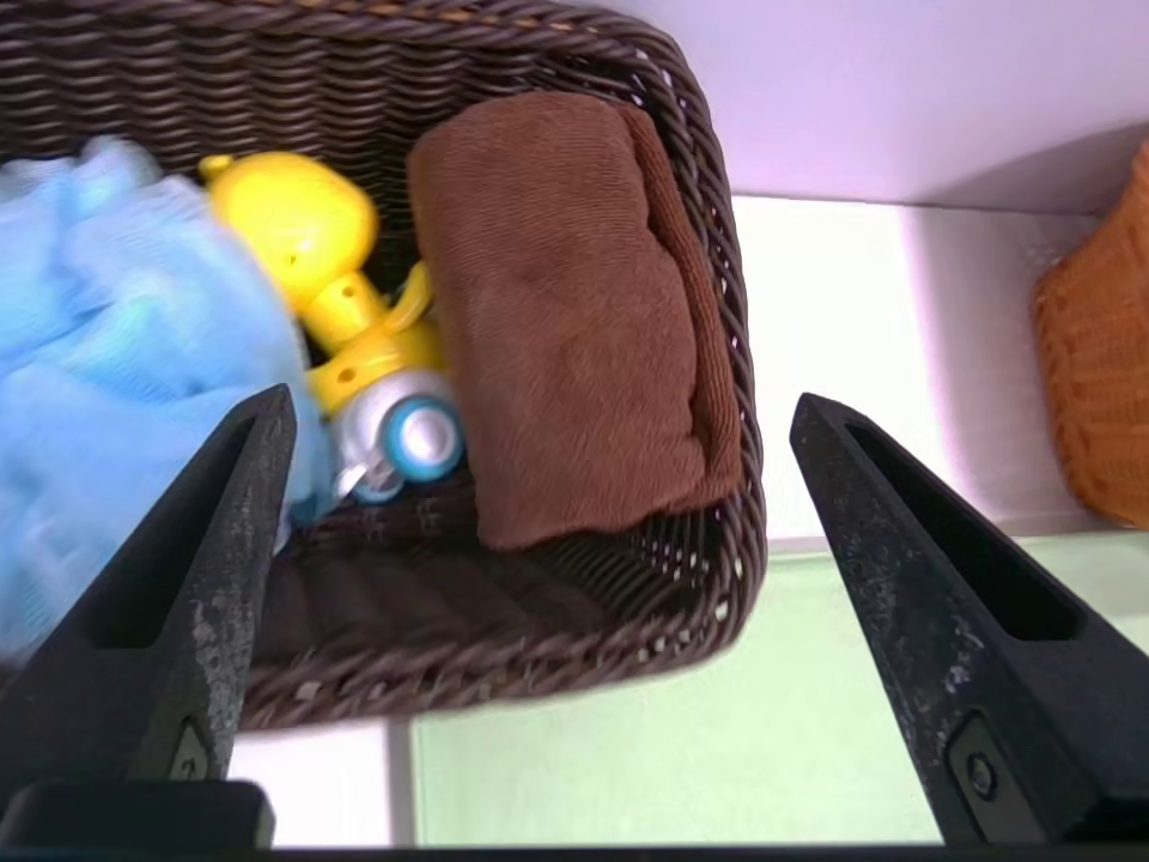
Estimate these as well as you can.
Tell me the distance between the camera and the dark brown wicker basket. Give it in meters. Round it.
About 0.21 metres.

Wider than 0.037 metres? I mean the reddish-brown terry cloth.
Yes.

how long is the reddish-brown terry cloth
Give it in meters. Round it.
About 0.13 metres.

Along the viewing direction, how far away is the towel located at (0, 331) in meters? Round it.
About 0.17 metres.

